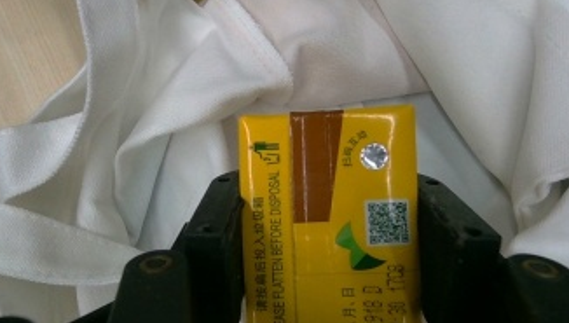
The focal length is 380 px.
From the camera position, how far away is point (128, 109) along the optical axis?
0.15m

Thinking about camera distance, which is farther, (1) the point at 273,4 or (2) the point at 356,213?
(1) the point at 273,4

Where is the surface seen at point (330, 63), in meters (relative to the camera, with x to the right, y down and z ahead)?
(0.021, -0.044, 0.172)

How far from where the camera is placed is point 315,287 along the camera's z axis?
0.07 metres

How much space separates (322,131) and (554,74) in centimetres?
13.2

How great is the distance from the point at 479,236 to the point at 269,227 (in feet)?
0.12

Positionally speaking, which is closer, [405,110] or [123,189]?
[405,110]

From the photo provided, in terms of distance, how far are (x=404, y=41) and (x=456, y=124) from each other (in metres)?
0.05

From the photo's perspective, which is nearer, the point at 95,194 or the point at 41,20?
the point at 95,194

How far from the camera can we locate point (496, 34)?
0.17 m

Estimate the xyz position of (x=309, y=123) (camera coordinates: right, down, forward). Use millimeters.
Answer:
(5, -7, 70)

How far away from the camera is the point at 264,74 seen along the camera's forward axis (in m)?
0.16

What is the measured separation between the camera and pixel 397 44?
0.19 metres

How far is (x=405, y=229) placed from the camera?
0.07 meters

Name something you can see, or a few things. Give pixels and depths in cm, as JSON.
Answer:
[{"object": "yellow drink carton", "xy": [327, 224], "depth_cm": 7.0}]

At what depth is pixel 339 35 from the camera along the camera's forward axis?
0.567 feet

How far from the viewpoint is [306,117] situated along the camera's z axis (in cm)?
7.1

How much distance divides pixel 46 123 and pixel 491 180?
204 millimetres
